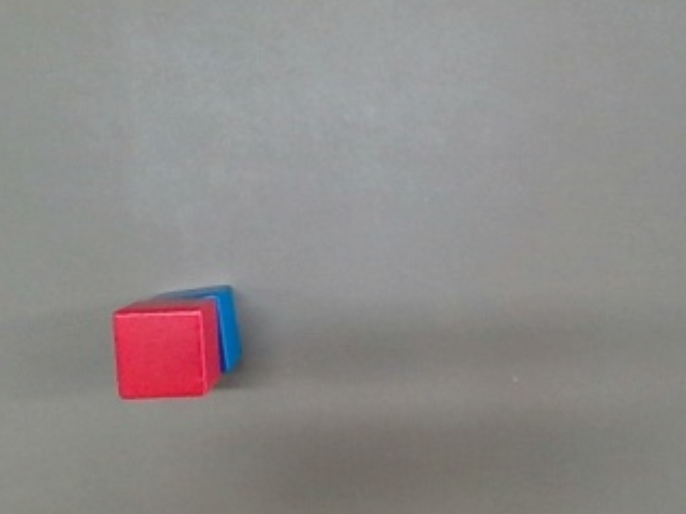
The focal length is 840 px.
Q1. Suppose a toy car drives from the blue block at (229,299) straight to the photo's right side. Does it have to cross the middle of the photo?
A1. yes

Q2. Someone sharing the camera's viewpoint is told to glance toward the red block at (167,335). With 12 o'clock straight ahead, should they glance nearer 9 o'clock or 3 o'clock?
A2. 9 o'clock

